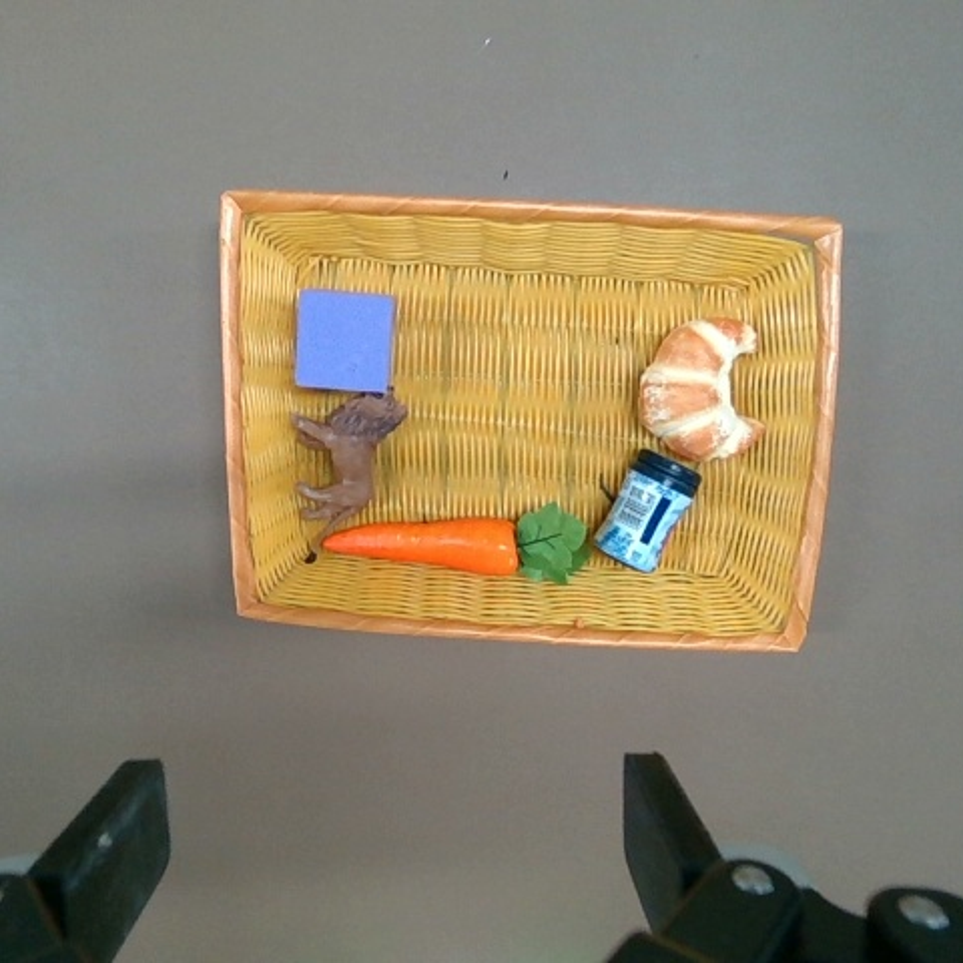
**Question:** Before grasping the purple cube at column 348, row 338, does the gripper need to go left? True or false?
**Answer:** true

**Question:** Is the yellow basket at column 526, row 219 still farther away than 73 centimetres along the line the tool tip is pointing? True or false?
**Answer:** false

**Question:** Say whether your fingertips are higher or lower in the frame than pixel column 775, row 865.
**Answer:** higher

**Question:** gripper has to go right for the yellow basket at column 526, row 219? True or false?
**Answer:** true

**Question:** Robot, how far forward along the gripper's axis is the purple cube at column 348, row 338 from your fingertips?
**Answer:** 34.5 centimetres

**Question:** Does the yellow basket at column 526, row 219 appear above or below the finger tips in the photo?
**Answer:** above

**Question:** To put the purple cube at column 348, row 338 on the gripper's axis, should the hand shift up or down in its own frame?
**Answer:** up

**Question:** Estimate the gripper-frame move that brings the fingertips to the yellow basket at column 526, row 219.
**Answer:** right: 6.1 centimetres, up: 18.6 centimetres and forward: 34.0 centimetres

